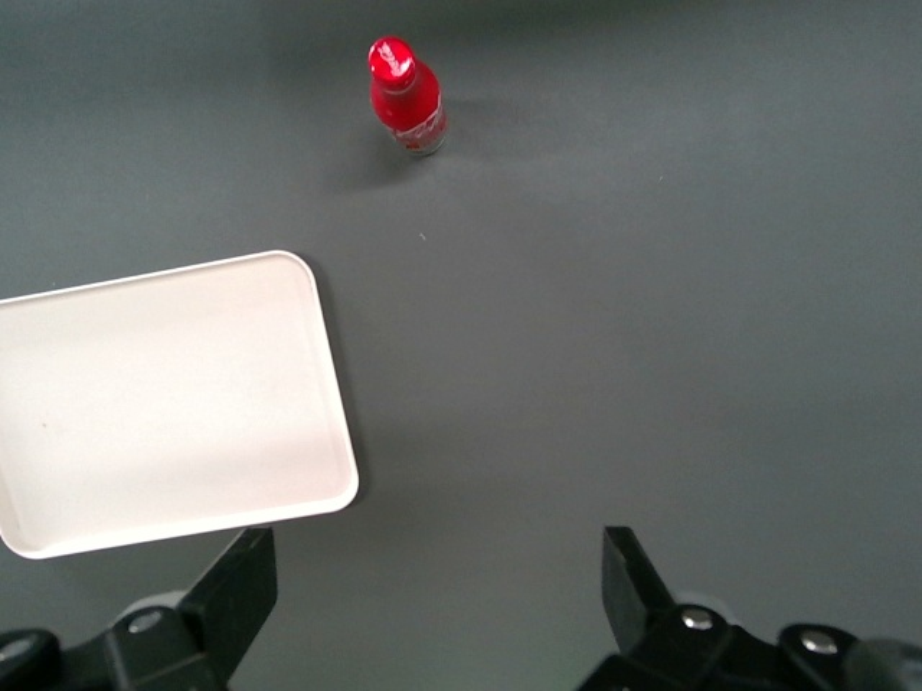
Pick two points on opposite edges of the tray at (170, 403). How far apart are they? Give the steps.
Actual span ≈ 27.1 cm
Edges: (138, 276), (184, 534)
Span in pixels = sqrt((184 - 138)^2 + (534 - 276)^2) = 262 px
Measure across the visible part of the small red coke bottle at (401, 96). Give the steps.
Actual span ≈ 5.1 cm
Edges: (372, 103), (439, 89)
Span in pixels = sqrt((439 - 372)^2 + (103 - 89)^2) = 68 px
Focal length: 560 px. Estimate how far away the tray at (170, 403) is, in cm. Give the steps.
Distance from the camera = focal length * actual span / span in pixels = 560 * 27.1 / 262 = 57.9 cm
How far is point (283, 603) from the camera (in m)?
0.593
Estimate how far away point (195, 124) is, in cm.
51.3
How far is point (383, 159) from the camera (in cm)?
52.0
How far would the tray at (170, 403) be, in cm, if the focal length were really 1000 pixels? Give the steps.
Distance from the camera = focal length * actual span / span in pixels = 1000 * 27.1 / 262 = 103.4 cm
